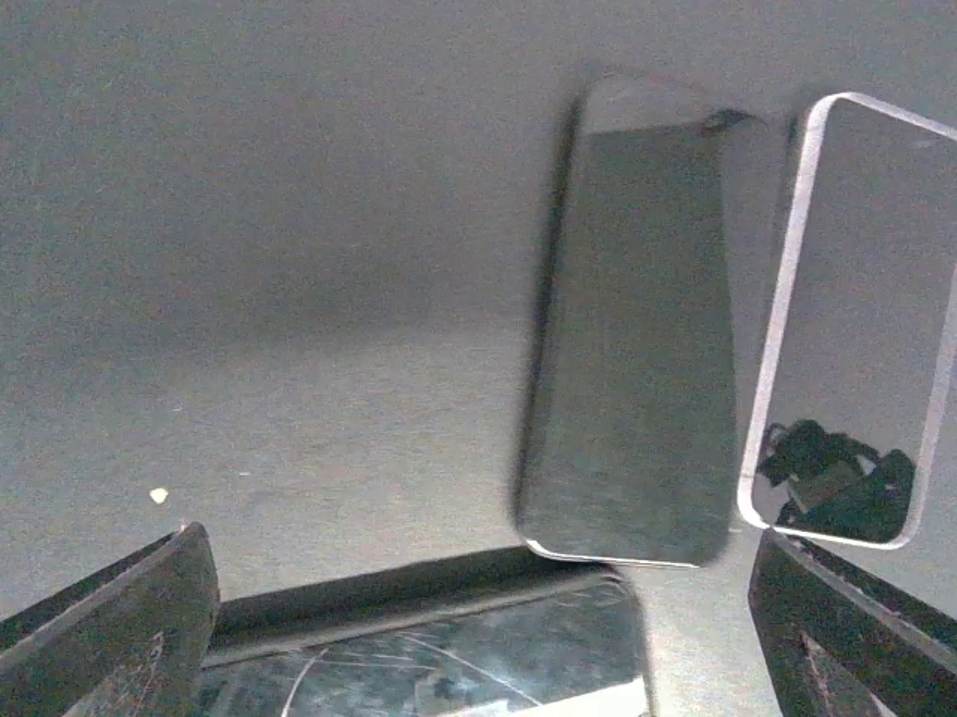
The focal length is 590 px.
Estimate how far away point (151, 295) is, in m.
0.155
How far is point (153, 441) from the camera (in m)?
0.155
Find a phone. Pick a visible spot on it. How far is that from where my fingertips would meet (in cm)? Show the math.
Where the fingertips would meet: pixel (484, 565), depth ≈ 9.6 cm
Phone: pixel (859, 342), depth ≈ 19.9 cm
Ahead = object depth − fingertip depth = 19.9 − 9.6 = 10.3 cm
Right of the fingertips ≈ 12.9 cm
Down from the fingertips ≈ -4.0 cm
Total distance = √(ahead² + right² + down²) = √(10.3² + 12.9² + (-4.0)²) = 17.0 cm
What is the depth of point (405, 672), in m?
0.170
